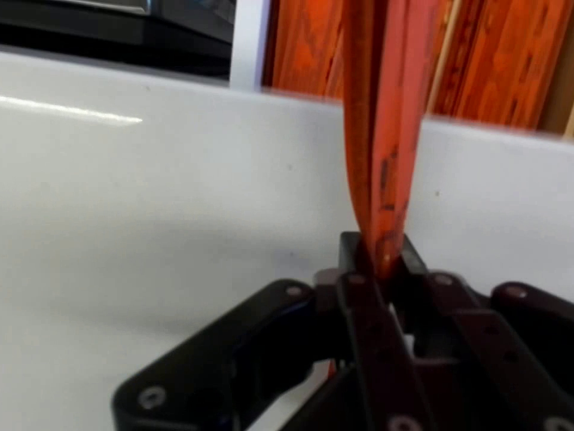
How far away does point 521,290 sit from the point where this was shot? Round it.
0.12 m.
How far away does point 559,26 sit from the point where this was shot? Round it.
0.26 m.
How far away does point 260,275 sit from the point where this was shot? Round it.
0.20 m.
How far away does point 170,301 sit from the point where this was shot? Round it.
0.21 m.
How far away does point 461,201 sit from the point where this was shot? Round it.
0.19 m.
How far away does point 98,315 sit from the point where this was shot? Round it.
0.21 m.
